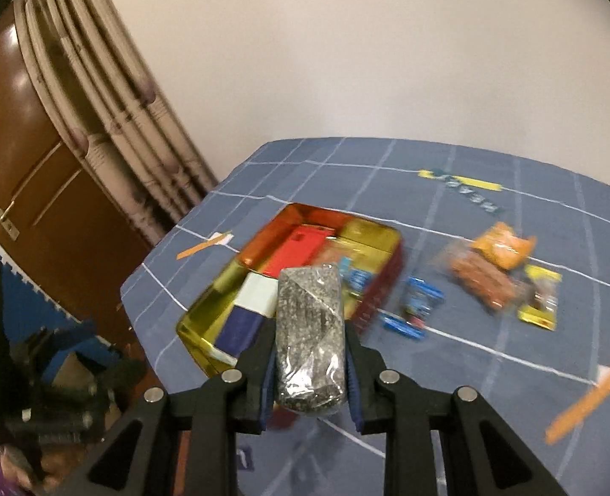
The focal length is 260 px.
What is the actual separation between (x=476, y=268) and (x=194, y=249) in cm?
46.9

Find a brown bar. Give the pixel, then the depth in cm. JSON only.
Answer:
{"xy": [480, 282], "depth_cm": 21.3}

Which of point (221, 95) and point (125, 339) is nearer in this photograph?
point (221, 95)

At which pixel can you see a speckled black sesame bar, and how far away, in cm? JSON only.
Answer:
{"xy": [310, 336], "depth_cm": 9.6}

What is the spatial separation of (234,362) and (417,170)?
396mm

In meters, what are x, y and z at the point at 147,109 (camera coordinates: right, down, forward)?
(-0.661, -0.586, 0.833)

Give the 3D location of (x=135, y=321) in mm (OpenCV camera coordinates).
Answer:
(-318, 134, 400)

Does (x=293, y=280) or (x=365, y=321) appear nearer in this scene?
(x=293, y=280)

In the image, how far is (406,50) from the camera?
1.084ft

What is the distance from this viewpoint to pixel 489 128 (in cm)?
33.9

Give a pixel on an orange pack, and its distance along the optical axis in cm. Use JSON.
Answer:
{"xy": [503, 250], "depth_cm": 21.8}

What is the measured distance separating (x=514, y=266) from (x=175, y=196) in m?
1.171

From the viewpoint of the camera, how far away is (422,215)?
0.330 metres

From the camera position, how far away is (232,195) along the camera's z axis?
57.5 cm

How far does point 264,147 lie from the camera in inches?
27.86

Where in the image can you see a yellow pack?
(541,303)

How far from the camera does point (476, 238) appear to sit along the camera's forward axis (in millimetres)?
270

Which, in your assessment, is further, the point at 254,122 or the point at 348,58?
the point at 254,122

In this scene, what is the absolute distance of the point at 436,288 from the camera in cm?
25.3

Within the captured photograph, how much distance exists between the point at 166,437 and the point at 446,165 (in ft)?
1.550

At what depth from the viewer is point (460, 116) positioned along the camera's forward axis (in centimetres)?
36.3
